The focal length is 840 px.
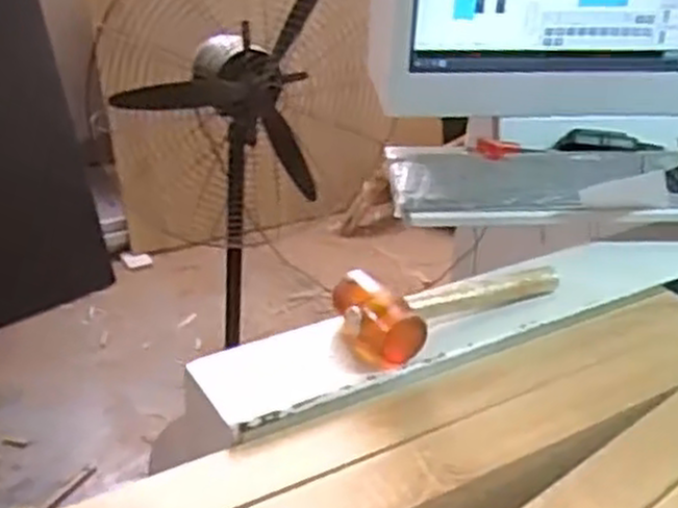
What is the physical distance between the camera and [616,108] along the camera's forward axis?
4.188ft

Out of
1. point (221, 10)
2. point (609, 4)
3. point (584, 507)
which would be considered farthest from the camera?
point (221, 10)

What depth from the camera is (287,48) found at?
64.47 inches

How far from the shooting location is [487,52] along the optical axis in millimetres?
1209

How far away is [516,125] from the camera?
1263 millimetres

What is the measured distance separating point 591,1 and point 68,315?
2133 mm

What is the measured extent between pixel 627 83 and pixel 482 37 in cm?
24.8

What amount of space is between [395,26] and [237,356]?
56.2cm

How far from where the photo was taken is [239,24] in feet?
5.228

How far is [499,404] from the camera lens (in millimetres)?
864

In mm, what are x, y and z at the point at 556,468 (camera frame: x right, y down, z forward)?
(212, 209, 814)

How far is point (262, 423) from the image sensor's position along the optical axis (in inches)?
31.89

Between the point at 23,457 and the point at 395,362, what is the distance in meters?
1.708

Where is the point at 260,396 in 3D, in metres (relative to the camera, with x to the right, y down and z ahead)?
(-0.079, 0.143, 0.841)

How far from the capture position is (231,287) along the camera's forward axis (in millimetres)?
2000

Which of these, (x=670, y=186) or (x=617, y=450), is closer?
(x=617, y=450)

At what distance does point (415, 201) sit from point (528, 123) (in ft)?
0.903

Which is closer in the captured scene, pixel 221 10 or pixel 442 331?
pixel 442 331

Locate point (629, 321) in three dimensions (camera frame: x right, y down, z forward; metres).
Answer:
(0.347, 0.080, 0.999)

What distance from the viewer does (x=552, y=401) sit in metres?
0.871

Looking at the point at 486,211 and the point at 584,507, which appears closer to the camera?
the point at 584,507

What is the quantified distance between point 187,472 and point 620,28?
2.890 ft

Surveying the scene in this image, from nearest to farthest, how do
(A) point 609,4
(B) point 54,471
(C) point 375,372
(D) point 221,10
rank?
1. (C) point 375,372
2. (A) point 609,4
3. (D) point 221,10
4. (B) point 54,471
